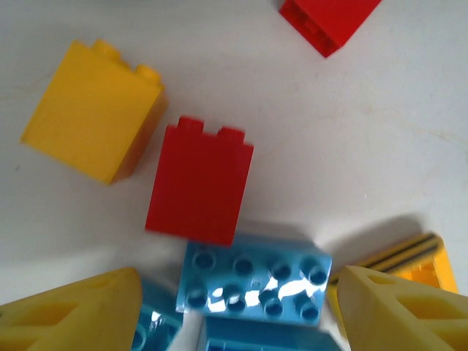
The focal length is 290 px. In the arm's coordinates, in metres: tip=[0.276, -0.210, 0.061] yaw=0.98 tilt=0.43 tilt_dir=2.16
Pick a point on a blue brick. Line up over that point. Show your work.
Blue brick: pixel (252, 278)
Spot straight below the gripper: (229, 258)
Gap right in the picture ≈ 0.010 m
Gap up in the picture ≈ -0.009 m
Picture right, in the arm's axes = (cos(yaw), sin(yaw)) = (cos(0.98), sin(0.98)) = (0.557, 0.830)
Picture up, in the arm's axes = (-sin(yaw), cos(yaw)) = (-0.830, 0.557)
Move = gap right × picture right + gap up × picture up = 0.010 × (0.557, 0.830) + (-0.009) × (-0.830, 0.557) = (0.013, 0.003) m
Goal = tip + move = (0.276, -0.210) + (0.013, 0.003) = (0.289, -0.207) m
Length of the move = √(0.013² + 0.003²) = 0.013 m
Already lined up (within 0.02 m)? 0.013 < 0.02, so yes
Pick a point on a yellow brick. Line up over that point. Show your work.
Yellow brick: pixel (91, 110)
Spot straight below the gripper: (229, 258)
Gap right in the picture ≈ -0.046 m
Gap up in the picture ≈ 0.057 m
Picture right, in the arm's axes = (cos(yaw), sin(yaw)) = (cos(0.98), sin(0.98)) = (0.557, 0.830)
Picture up, in the arm's axes = (-sin(yaw), cos(yaw)) = (-0.830, 0.557)
Move = gap right × picture right + gap up × picture up = -0.046 × (0.557, 0.830) + 0.057 × (-0.830, 0.557) = (-0.073, -0.006) m
Goal = tip + move = (0.276, -0.210) + (-0.073, -0.006) = (0.203, -0.216) m
Length of the move = √((-0.073)² + (-0.006)²) = 0.073 m
Already lined up (within 0.02 m)? 0.073 ≥ 0.02, so no
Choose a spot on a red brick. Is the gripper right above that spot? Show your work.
Red brick: pixel (199, 183)
Spot straight below the gripper: (229, 258)
Gap right in the picture ≈ -0.012 m
Gap up in the picture ≈ 0.032 m
Picture right, in the arm's axes = (cos(yaw), sin(yaw)) = (cos(0.98), sin(0.98)) = (0.557, 0.830)
Picture up, in the arm's axes = (-sin(yaw), cos(yaw)) = (-0.830, 0.557)
Move = gap right × picture right + gap up × picture up = -0.012 × (0.557, 0.830) + 0.032 × (-0.830, 0.557) = (-0.033, 0.008) m
Goal = tip + move = (0.276, -0.210) + (-0.033, 0.008) = (0.243, -0.202) m
Length of the move = √((-0.033)² + 0.008²) = 0.034 m
Lined up (within 0.02 m)? 0.034 ≥ 0.02, so no
